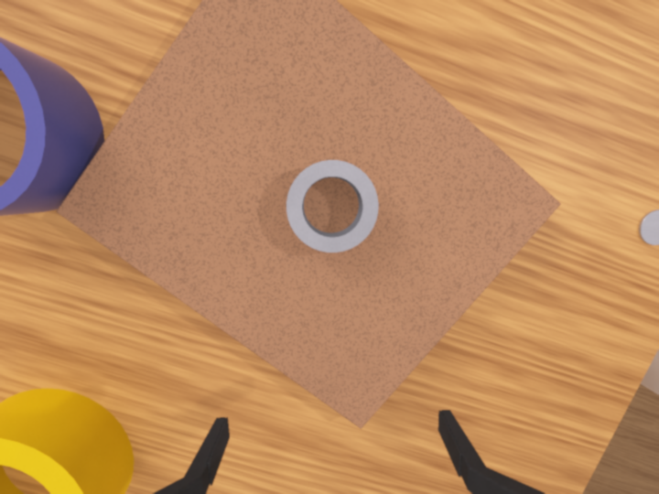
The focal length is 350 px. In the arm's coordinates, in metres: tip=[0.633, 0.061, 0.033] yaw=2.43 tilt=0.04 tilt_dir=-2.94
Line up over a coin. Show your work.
Coin: pixel (650, 228)
Going straight down, the gripper lands at: (328, 338)
Offset right in the picture ≈ 0.218 m
Offset up in the picture ≈ 0.059 m
Picture right, in the arm's axes = (cos(yaw), sin(yaw)) = (cos(2.43), sin(2.43)) = (-0.757, 0.653)
Picture up, in the arm's axes = (-sin(yaw), cos(yaw)) = (-0.653, -0.757)
Move = offset right * picture right + offset up * picture up = 0.218 * (-0.757, 0.653) + 0.059 * (-0.653, -0.757) = (-0.204, 0.098) m
Target = tip + move = (0.633, 0.061) + (-0.204, 0.098) = (0.429, 0.159) m
Length of the move = sqrt((-0.204)^2 + 0.098^2) = 0.226 m
Lined up to begin with (within 0.02 m)? 0.226 >= 0.02, so no
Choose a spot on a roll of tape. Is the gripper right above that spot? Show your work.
Roll of tape: pixel (344, 235)
Going straight down, the gripper lands at: (328, 338)
Offset right in the picture ≈ 0.011 m
Offset up in the picture ≈ 0.067 m
Picture right, in the arm's axes = (cos(yaw), sin(yaw)) = (cos(2.43), sin(2.43)) = (-0.757, 0.653)
Picture up, in the arm's axes = (-sin(yaw), cos(yaw)) = (-0.653, -0.757)
Move = offset right * picture right + offset up * picture up = 0.011 * (-0.757, 0.653) + 0.067 * (-0.653, -0.757) = (-0.052, -0.044) m
Target = tip + move = (0.633, 0.061) + (-0.052, -0.044) = (0.581, 0.017) m
Length of the move = sqrt((-0.052)^2 + (-0.044)^2) = 0.068 m
Lined up (within 0.02 m)? 0.068 >= 0.02, so no
